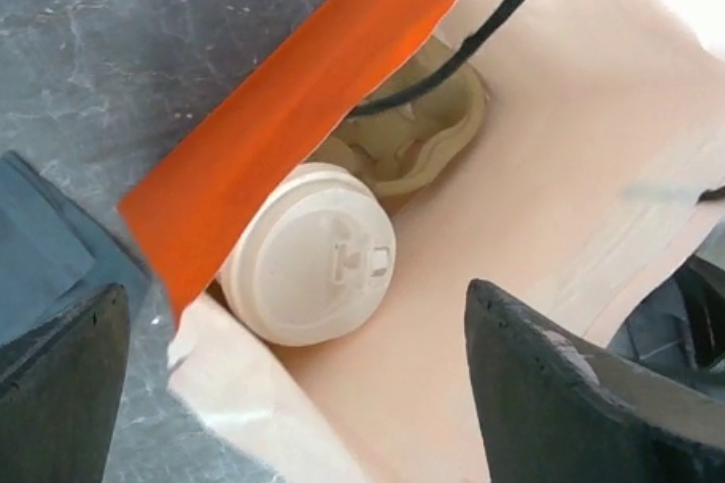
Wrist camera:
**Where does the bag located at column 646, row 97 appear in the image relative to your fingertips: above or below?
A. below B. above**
B. above

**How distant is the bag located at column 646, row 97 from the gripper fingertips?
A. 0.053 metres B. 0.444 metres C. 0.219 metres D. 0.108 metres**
C. 0.219 metres

